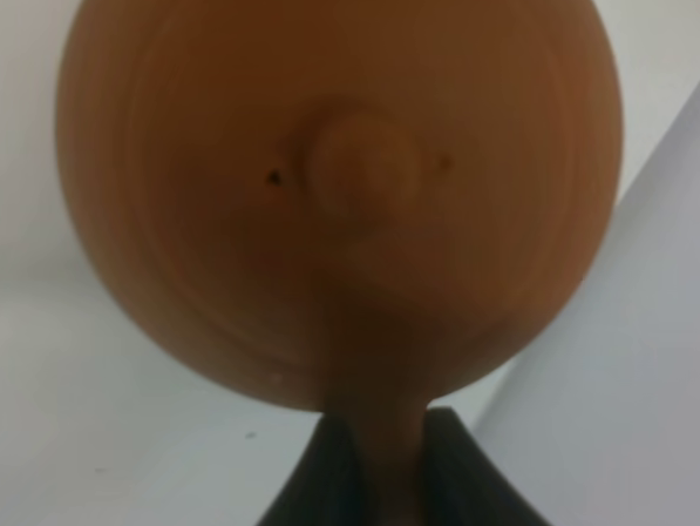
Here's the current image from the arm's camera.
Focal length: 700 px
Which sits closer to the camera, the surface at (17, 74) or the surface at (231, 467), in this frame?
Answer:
Looks like the surface at (17, 74).
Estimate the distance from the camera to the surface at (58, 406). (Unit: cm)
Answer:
Roughly 19.5 cm from the viewpoint.
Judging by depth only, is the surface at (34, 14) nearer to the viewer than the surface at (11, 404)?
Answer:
Yes.
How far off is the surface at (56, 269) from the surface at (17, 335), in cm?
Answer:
Best guess: 2.0 cm.
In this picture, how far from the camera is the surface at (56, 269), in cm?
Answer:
The camera is 16.9 cm from the surface at (56, 269).
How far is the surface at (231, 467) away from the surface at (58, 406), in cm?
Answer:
About 8.8 cm.
